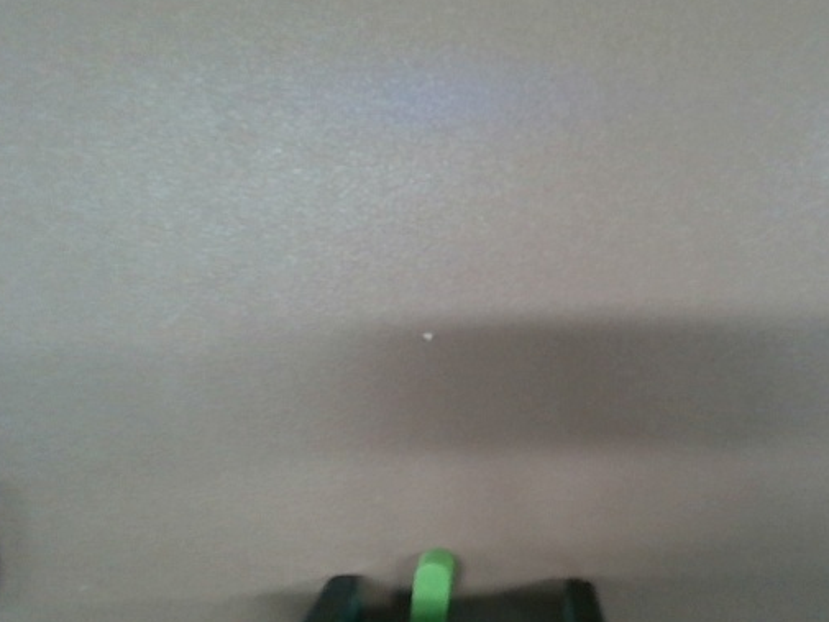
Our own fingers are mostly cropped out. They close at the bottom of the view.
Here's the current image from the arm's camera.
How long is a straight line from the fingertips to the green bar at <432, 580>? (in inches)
approx. 0.8 in
